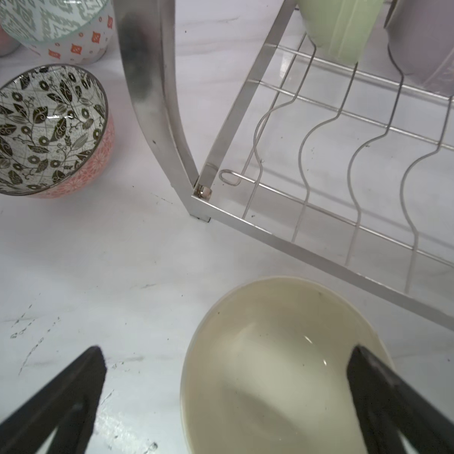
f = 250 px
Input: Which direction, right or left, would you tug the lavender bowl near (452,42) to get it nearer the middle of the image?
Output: left
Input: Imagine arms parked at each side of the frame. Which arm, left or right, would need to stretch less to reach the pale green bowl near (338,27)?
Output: right
